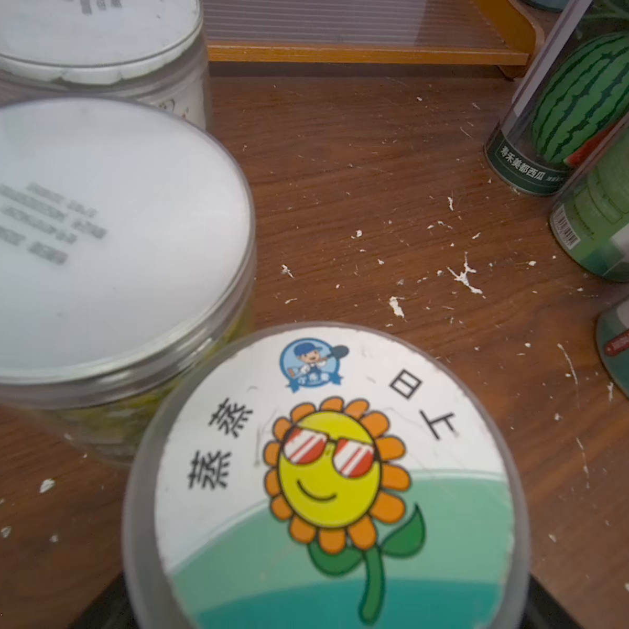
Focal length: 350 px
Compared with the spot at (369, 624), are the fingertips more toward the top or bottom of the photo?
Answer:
top
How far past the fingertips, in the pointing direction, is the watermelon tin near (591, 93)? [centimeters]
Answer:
20.6 cm
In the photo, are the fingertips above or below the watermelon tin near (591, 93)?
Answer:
below
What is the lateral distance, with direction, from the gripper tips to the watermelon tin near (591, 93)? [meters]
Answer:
right by 0.173 m
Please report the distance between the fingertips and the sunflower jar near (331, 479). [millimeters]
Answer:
39 mm
